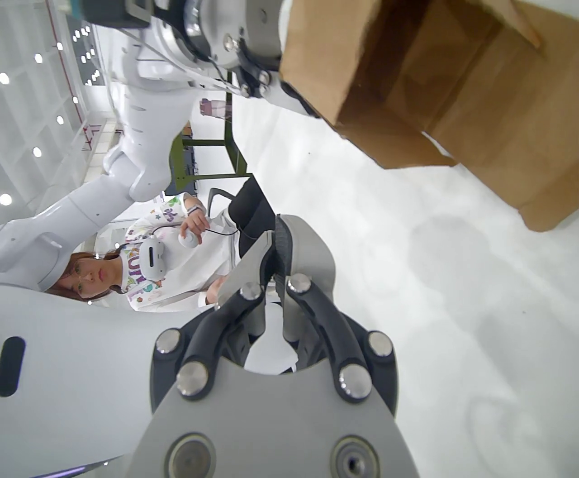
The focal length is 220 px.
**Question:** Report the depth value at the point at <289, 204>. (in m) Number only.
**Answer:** 0.380

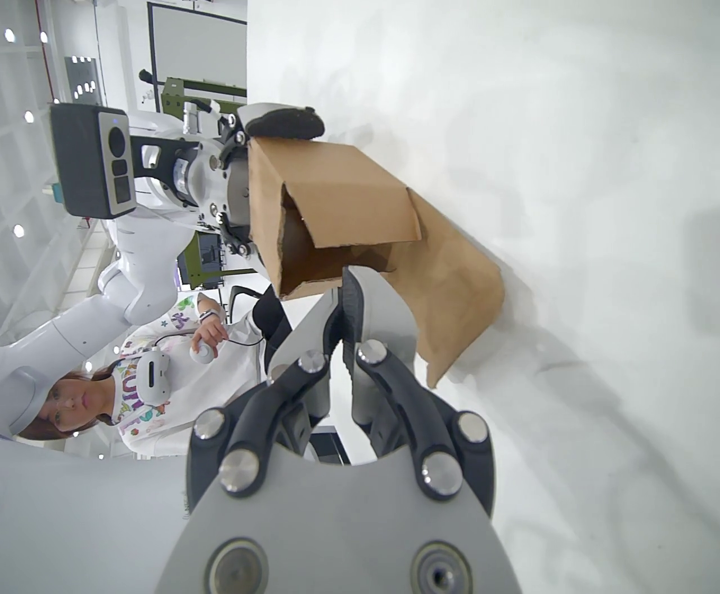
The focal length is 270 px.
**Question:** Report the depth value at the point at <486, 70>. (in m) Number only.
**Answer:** 0.111

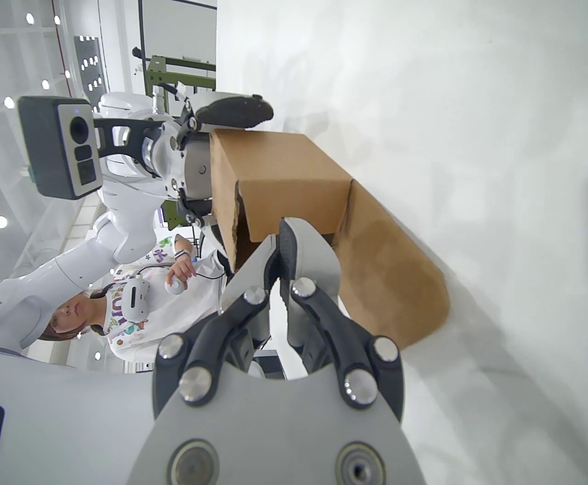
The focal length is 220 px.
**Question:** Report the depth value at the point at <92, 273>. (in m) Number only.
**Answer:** 0.440

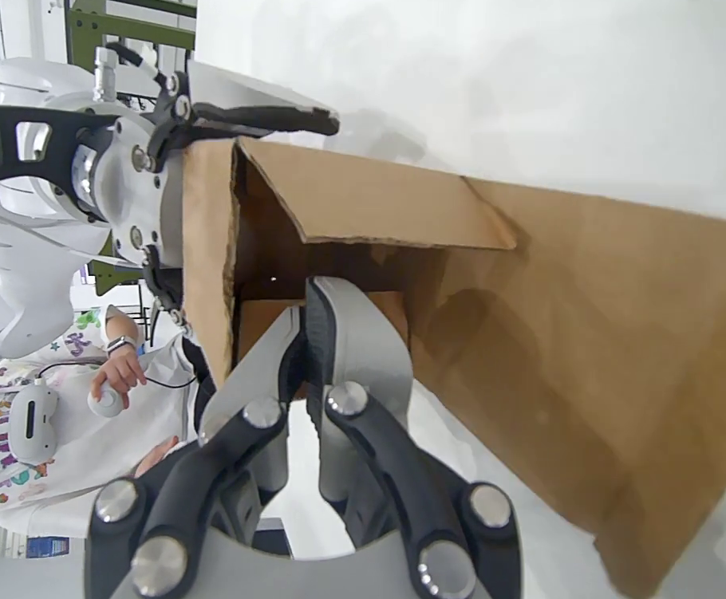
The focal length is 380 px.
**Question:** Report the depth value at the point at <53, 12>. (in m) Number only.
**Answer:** 3.890

